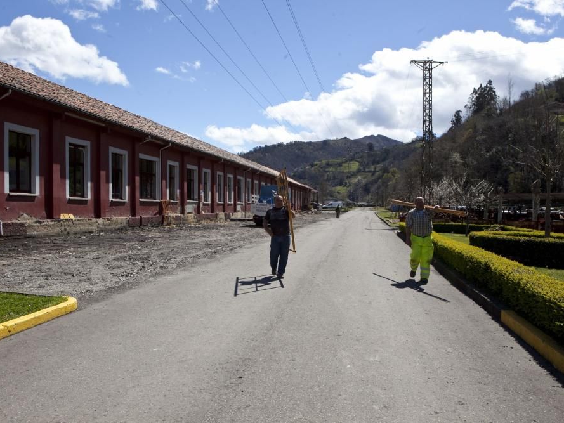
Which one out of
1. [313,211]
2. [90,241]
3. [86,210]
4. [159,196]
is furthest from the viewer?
[313,211]

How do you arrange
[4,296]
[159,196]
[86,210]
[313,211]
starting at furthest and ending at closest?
[313,211]
[159,196]
[86,210]
[4,296]

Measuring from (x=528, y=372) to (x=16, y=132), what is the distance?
15.9m

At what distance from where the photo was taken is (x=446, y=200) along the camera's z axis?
46.6 metres

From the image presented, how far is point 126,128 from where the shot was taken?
19.7 metres

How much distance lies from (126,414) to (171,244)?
1269cm

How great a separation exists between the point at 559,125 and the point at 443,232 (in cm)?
1059

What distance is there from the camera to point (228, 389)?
361 cm

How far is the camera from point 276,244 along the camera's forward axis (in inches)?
366

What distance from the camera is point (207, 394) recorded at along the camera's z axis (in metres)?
3.53

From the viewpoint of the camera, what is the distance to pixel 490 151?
79163 millimetres

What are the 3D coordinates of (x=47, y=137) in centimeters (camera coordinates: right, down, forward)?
(-867, -272, 1569)

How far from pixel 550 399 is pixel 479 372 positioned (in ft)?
2.07

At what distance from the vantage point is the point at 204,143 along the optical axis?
3837 centimetres

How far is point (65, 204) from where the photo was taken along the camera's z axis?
16427 mm

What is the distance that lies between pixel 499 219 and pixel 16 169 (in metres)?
31.0

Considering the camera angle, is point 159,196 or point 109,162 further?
point 159,196

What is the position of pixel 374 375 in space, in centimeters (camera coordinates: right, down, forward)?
(86, 152, 399)

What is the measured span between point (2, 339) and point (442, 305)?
20.5 ft

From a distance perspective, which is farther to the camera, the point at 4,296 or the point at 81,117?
the point at 81,117

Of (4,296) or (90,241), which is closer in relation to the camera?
(4,296)

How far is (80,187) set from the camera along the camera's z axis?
17755mm

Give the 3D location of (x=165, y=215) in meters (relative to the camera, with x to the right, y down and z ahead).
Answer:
(-6.57, 0.25, 23.98)
